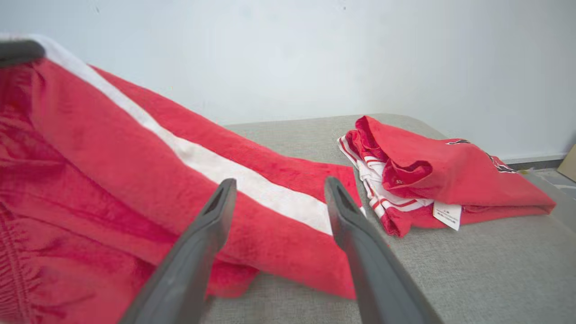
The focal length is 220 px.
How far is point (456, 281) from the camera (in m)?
0.176
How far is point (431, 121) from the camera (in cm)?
69.4
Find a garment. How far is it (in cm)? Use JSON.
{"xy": [419, 170], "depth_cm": 20.0}
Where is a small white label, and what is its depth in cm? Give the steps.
Position in the image: (447, 213)
Edge pixels: (433, 213), (460, 217)
Apparent size = sqrt((460 - 433)^2 + (217 - 213)^2) = 27 px
Physical size: about 2.8 cm
Depth = focal length * physical size / apparent size = 220 * 2.8 / 27 = 22.8 cm
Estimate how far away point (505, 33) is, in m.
0.562
